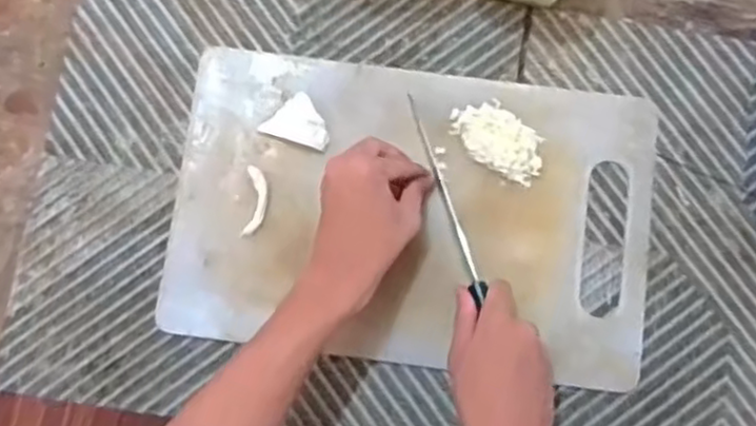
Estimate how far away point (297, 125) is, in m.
0.64
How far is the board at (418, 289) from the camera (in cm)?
63.1
